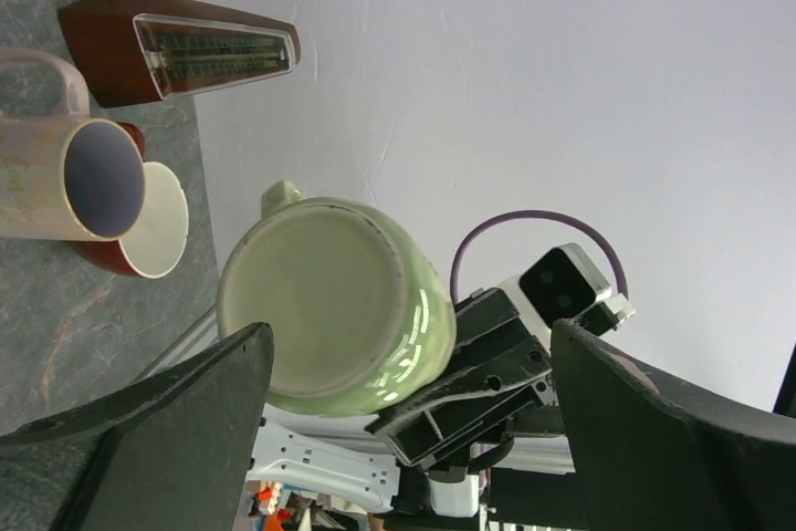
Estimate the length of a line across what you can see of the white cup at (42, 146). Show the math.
Actual size ≈ 12.7 cm
Edge pixels: (42, 52), (42, 238)
Size in pixels = 238 − 52 = 186 px
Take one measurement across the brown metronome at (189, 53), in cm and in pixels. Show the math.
Actual size ≈ 20.9 cm
Edge pixels: (71, 53), (299, 53)
Size in pixels = 299 − 71 = 228 px
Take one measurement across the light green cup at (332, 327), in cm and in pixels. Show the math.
Actual size ≈ 7.7 cm
Edge pixels: (307, 414), (368, 205)
Size in pixels = √((368 − 307)² + (414 − 205)²) = 218 px
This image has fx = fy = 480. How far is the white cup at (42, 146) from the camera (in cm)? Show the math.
Depth = focal length × actual size ÷ size in pixels = 480 × 12.7 ÷ 186 = 32.8 cm
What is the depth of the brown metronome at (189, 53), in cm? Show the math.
Depth = focal length × actual size ÷ size in pixels = 480 × 20.9 ÷ 228 = 44.0 cm
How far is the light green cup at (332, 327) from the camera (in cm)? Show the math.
Depth = focal length × actual size ÷ size in pixels = 480 × 7.7 ÷ 218 = 17.0 cm
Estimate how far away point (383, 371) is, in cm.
16.2
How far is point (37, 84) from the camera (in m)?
0.41
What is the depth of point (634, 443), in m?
0.09
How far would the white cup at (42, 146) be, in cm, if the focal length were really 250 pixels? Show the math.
Depth = focal length × actual size ÷ size in pixels = 250 × 12.7 ÷ 186 = 17.1 cm
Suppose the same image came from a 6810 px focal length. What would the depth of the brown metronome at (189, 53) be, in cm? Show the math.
Depth = focal length × actual size ÷ size in pixels = 6810 × 20.9 ÷ 228 = 624.2 cm
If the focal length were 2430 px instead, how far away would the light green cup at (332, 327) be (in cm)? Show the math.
Depth = focal length × actual size ÷ size in pixels = 2430 × 7.7 ÷ 218 = 85.8 cm
